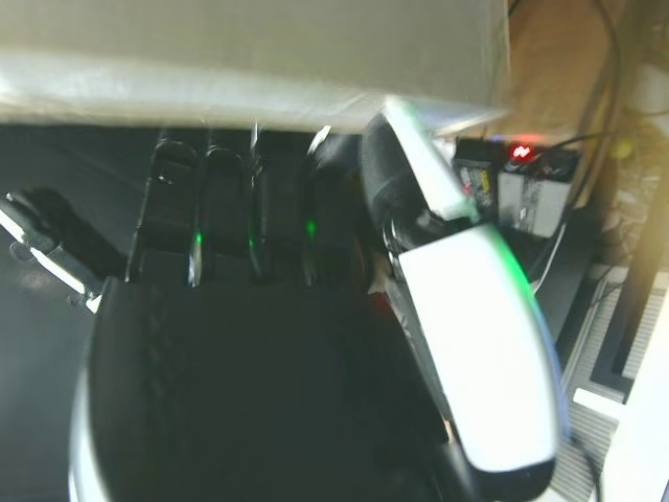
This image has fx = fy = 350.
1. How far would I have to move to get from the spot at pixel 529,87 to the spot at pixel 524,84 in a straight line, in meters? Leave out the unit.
0.010
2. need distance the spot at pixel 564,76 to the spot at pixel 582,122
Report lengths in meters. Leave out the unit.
0.074
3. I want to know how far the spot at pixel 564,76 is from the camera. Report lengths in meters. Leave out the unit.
0.470
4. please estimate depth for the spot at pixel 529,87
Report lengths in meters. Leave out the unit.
0.493
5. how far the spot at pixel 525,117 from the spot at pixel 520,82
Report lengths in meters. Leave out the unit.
0.059
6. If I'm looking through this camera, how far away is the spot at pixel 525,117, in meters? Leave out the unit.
0.491
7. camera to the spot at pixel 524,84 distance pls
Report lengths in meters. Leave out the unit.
0.498
